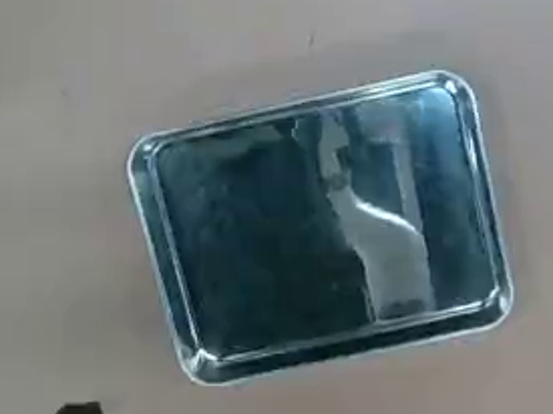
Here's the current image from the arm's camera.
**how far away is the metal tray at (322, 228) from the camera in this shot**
Around 23.6 inches.

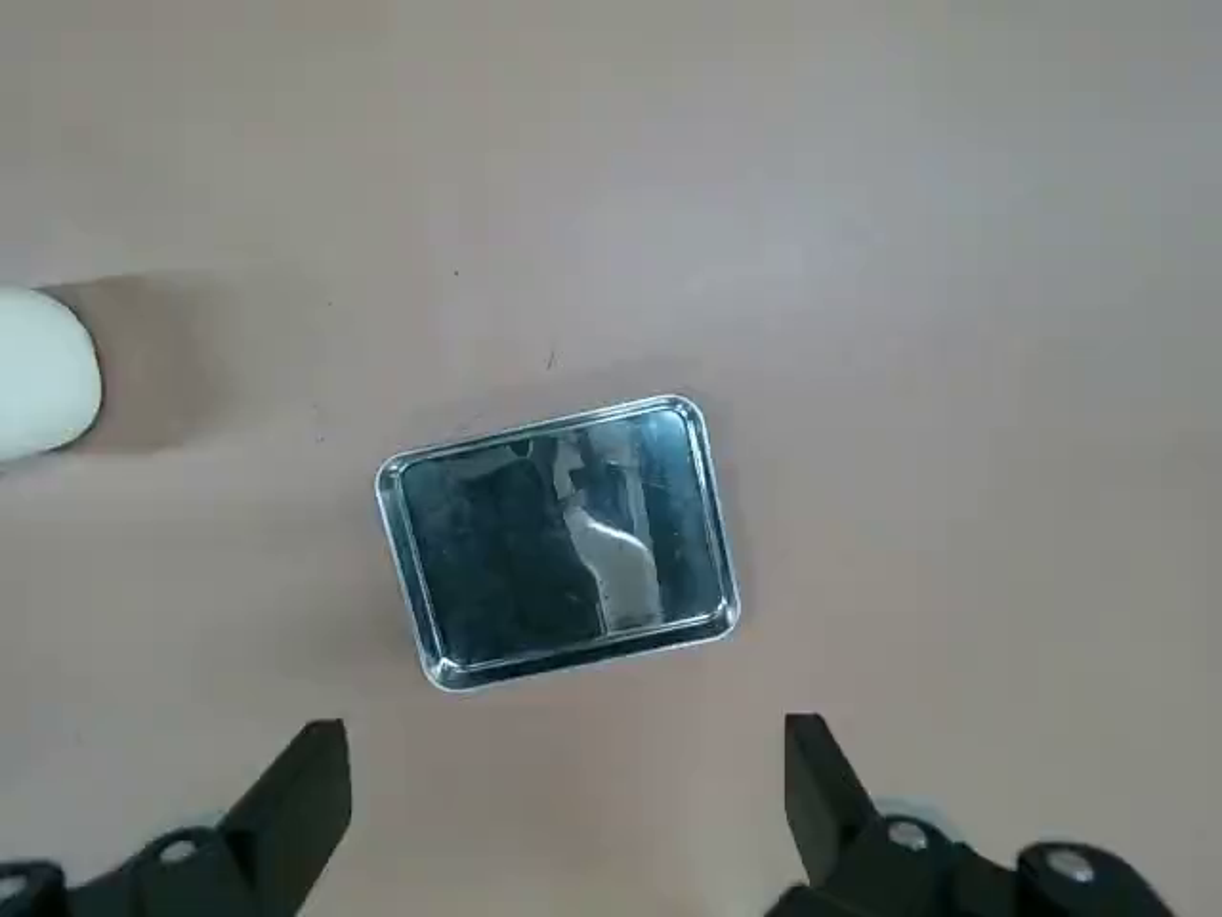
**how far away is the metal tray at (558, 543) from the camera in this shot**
Around 23.6 inches.

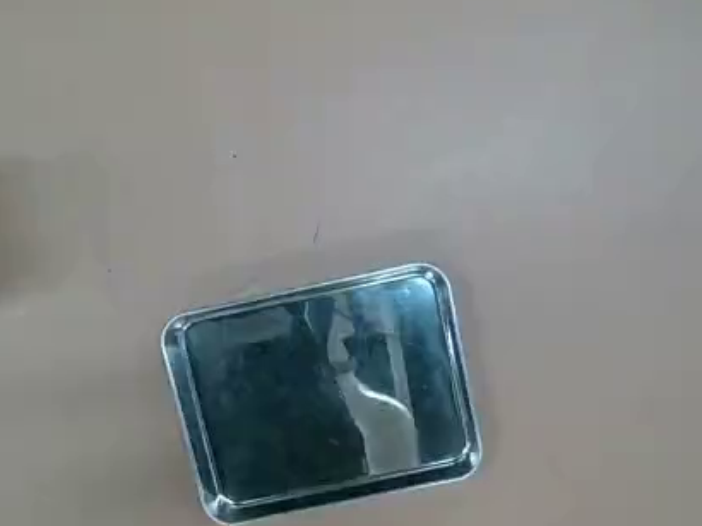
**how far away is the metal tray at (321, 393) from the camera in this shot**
Around 24.1 inches.

